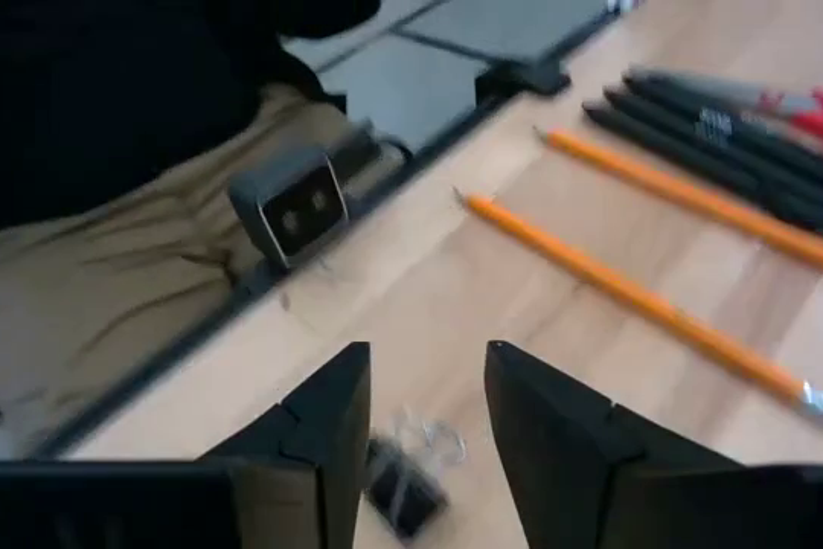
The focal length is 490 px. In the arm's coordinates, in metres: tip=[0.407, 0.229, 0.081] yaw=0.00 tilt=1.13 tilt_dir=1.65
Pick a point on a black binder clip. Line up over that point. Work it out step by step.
Black binder clip: pixel (404, 487)
Where the gripper would land: (450, 491)
Error right in the image ≈ -0.015 m
Error up in the image ≈ 0.001 m
Image right, in the arm's axes = (cos(yaw), sin(yaw)) = (cos(0.00), sin(0.00)) = (1.000, 0.000)
Image up, in the arm's axes = (-sin(yaw), cos(yaw)) = (0.000, 1.000)
Move = error right * image right + error up * image up = -0.015 * (1.000, 0.000) + 0.001 * (0.000, 1.000) = (-0.015, 0.001) m
New position = tip + move = (0.407, 0.229) + (-0.015, 0.001) = (0.392, 0.230) m
Distance to move = sqrt((-0.015)^2 + 0.001^2) = 0.015 m
Already lined up (within 0.02 m)? 0.015 < 0.02, so yes
